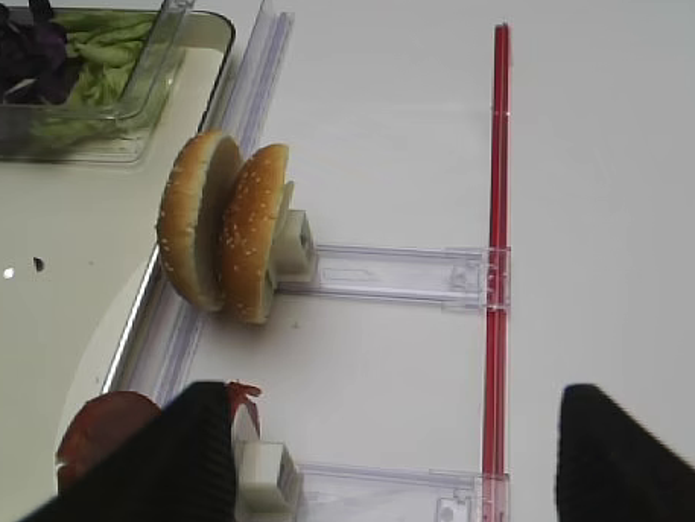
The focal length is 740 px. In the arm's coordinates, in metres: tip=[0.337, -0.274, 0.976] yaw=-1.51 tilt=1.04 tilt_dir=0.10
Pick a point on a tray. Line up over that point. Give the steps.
Tray: pixel (46, 241)
Going straight down, the gripper lands: below the picture
Offset right in the picture: about -0.218 m
Offset up in the picture: about 0.220 m
Picture right, in the arm's axes = (cos(yaw), sin(yaw)) = (cos(-1.51), sin(-1.51)) = (0.061, -0.998)
Picture up, in the arm's axes = (-sin(yaw), cos(yaw)) = (0.998, 0.061)
Move = offset right * picture right + offset up * picture up = -0.218 * (0.061, -0.998) + 0.220 * (0.998, 0.061) = (0.206, 0.231) m
Goal = tip + move = (0.337, -0.274) + (0.206, 0.231) = (0.543, -0.043) m
Length of the move = sqrt(0.206^2 + 0.231^2) = 0.310 m
Lined up before moving (within 0.02 m)? 0.310 >= 0.02, so no
